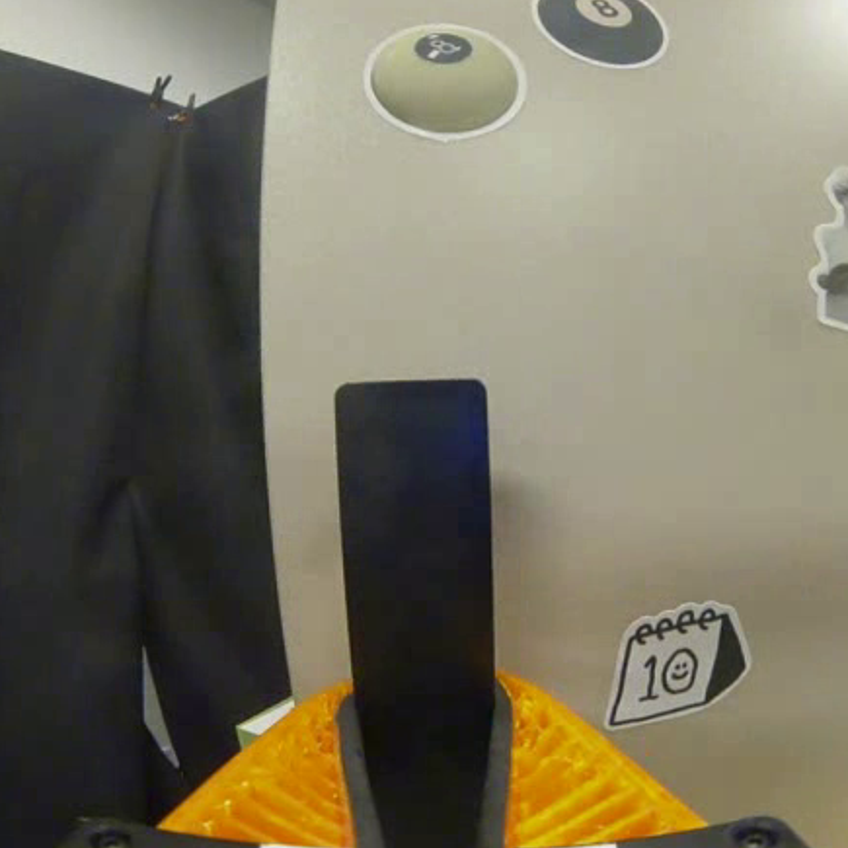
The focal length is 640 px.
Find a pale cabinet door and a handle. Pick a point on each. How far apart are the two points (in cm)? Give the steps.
Pale cabinet door: at (741, 435), depth ≈ 15.6 cm
Handle: at (410, 552), depth ≈ 11.9 cm
Gap across the image ≈ 8.8 cm
Depth gap = 15.6 - 11.9 = 3.7 cm
Distance = √(gap across the image² + depth gap²) = √(8.8² + 3.7²) = 9.5 cm
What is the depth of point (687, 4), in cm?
15.9
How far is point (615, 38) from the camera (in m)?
0.157
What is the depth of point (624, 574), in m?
0.153
